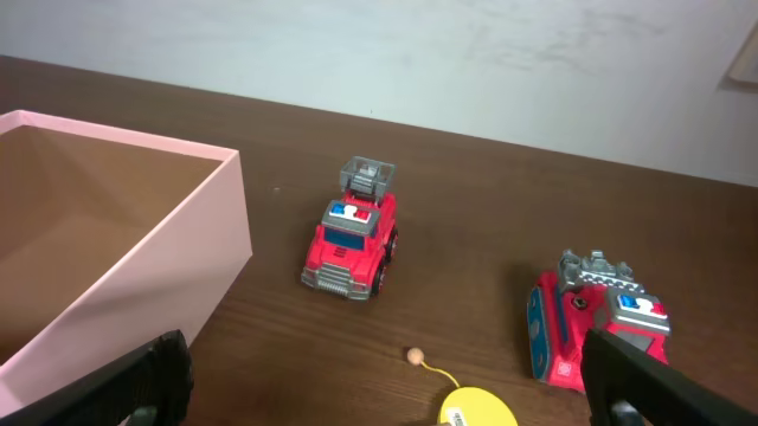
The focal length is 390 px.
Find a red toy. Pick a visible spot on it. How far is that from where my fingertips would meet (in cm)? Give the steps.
Where the fingertips would meet: at (374, 352), depth ≈ 9.5 cm
Red toy: at (353, 246), depth ≈ 29.3 cm
Ahead = object depth - fingertip depth = 29.3 - 9.5 = 19.8 cm
Right of the fingertips ≈ -1.7 cm
Down from the fingertips ≈ -0.8 cm
Total distance = sqrt(ahead^2 + right^2 + down^2) = sqrt(19.8^2 + (-1.7)^2 + (-0.8)^2) = 19.9 cm
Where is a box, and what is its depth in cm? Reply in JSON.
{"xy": [124, 234], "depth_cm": 34.1}
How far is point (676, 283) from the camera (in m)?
0.370
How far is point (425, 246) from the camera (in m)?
0.376
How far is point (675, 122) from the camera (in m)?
0.532
